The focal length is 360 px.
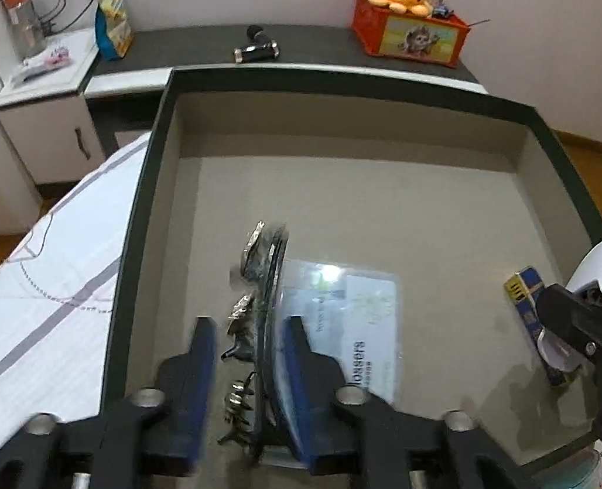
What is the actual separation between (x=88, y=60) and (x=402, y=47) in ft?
2.980

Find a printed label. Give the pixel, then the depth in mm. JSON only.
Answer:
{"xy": [353, 311], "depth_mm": 149}

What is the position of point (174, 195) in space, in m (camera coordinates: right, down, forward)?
(-0.075, -0.029, 0.204)

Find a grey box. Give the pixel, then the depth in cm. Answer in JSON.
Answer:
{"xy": [371, 202], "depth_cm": 22.6}

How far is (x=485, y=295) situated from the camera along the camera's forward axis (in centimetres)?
19.9

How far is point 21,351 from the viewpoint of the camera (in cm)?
14.4

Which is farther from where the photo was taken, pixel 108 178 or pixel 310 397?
pixel 108 178

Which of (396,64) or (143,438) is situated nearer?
(143,438)

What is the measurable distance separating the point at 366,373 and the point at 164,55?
1000 mm

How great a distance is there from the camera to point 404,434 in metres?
0.069

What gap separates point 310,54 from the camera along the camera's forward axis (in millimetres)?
910

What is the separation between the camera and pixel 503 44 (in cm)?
115.0

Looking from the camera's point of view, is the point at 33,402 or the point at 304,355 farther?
the point at 33,402

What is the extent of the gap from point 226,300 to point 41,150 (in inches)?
40.55

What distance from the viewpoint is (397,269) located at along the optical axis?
0.661ft

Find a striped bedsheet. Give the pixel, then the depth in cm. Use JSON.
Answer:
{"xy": [19, 318], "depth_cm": 15.3}

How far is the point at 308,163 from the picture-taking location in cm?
23.7

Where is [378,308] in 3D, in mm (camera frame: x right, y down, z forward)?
(34, 27, 151)

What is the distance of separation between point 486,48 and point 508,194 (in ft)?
4.345

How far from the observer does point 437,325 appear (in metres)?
0.185
